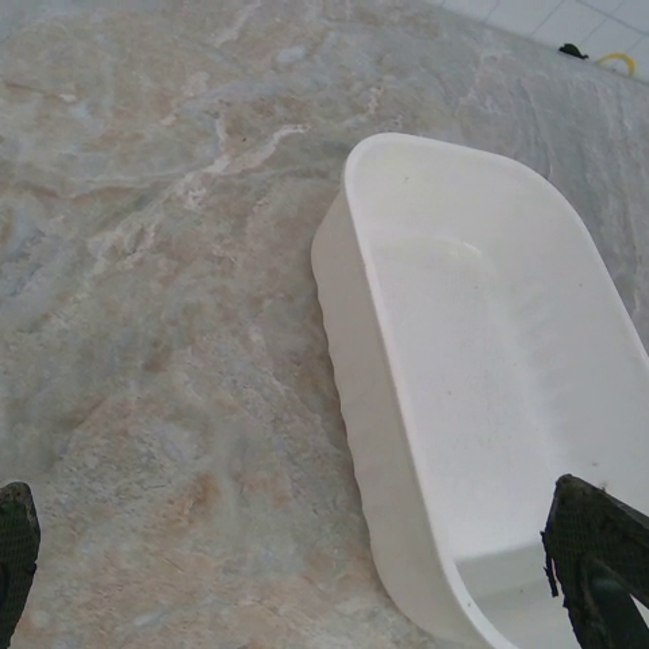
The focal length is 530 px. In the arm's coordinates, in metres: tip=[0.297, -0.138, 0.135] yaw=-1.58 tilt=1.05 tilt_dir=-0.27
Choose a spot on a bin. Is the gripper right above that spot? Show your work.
Bin: at (357, 367)
Spot straight below the gripper: (149, 569)
Error right in the image ≈ 0.075 m
Error up in the image ≈ 0.082 m
Image right, in the arm's axes = (cos(yaw), sin(yaw)) = (cos(-1.58), sin(-1.58)) = (-0.009, -1.000)
Image up, in the arm's axes = (-sin(yaw), cos(yaw)) = (1.000, -0.009)
Move = error right × image right + error up × image up = 0.075 × (-0.009, -1.000) + 0.082 × (1.000, -0.009) = (0.081, -0.076) m
Goal = tip + move = (0.297, -0.138) + (0.081, -0.076) = (0.378, -0.214) m
Length of the move = √(0.081² + (-0.076)²) = 0.111 m
Lined up (within 0.02 m)? 0.111 ≥ 0.02, so no
